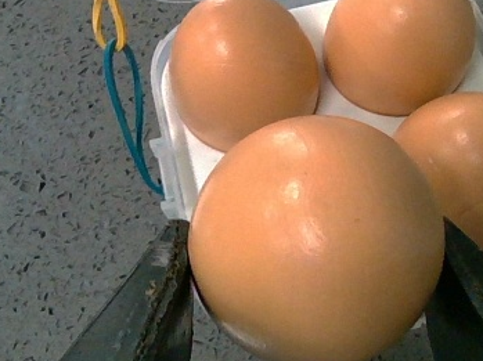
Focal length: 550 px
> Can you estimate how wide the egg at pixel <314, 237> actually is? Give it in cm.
Best guess: 4.0 cm.
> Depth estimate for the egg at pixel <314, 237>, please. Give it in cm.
It's about 8.0 cm away.
